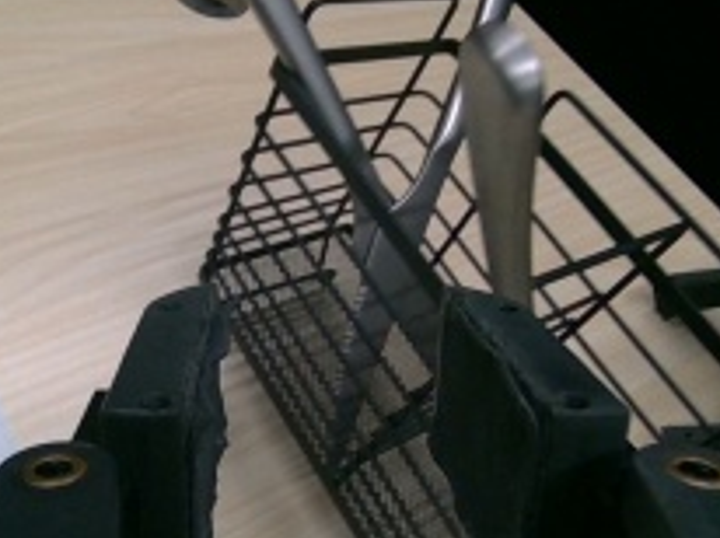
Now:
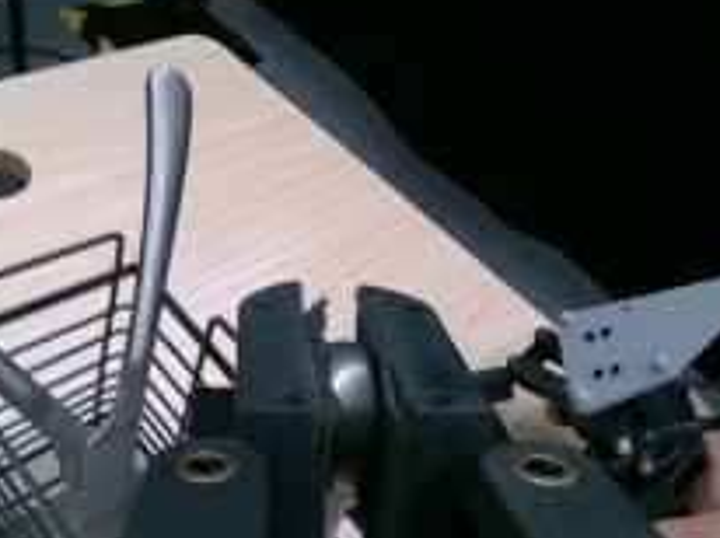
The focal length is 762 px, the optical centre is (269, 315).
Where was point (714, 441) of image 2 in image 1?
out of view
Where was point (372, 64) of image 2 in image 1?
hidden
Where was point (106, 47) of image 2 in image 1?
out of view
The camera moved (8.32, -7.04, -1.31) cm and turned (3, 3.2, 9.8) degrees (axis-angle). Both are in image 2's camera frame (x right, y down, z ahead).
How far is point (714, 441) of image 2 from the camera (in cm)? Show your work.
Same point in image 1: out of view, so can't triangulate
Estimated depth ~ 36.3 cm
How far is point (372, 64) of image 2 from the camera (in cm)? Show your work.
Same point in image 1: hidden, so can't triangulate
Estimated depth ~ 150.4 cm
